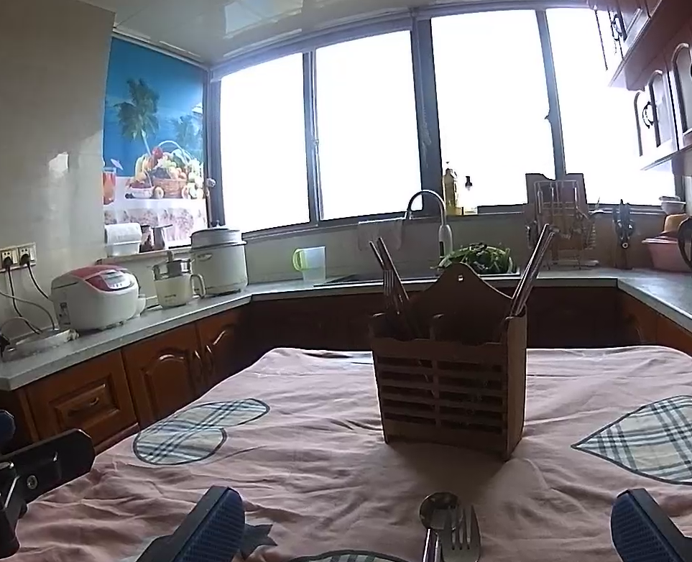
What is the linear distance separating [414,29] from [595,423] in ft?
7.872

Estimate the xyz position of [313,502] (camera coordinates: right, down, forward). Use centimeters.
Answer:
(-3.3, 18.8, 34.8)

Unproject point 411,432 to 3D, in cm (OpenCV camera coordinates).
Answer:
(6.7, 15.9, 44.2)

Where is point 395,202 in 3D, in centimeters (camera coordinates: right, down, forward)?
(25.7, -42.8, 236.8)

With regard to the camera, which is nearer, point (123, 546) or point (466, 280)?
point (123, 546)

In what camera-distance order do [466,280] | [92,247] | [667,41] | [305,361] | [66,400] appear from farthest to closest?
[92,247], [667,41], [66,400], [305,361], [466,280]

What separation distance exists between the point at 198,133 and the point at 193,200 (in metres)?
0.445

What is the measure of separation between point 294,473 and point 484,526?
7.91 inches

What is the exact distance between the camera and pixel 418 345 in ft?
1.388

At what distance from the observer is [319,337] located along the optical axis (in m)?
1.744

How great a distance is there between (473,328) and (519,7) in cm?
232.2

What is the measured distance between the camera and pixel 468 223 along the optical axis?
2.017 metres

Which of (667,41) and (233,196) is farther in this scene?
(233,196)

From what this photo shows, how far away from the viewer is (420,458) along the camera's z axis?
40.0cm

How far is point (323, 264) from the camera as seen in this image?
6.977 feet

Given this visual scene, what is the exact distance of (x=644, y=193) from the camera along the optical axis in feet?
6.036

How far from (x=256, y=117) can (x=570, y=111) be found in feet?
5.958

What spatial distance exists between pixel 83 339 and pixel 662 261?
2.170m

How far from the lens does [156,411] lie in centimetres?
129.5

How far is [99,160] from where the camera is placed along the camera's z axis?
1744mm

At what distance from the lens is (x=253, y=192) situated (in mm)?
2682

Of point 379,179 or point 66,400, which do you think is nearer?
point 66,400

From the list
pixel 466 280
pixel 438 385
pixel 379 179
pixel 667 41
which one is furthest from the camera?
pixel 379 179
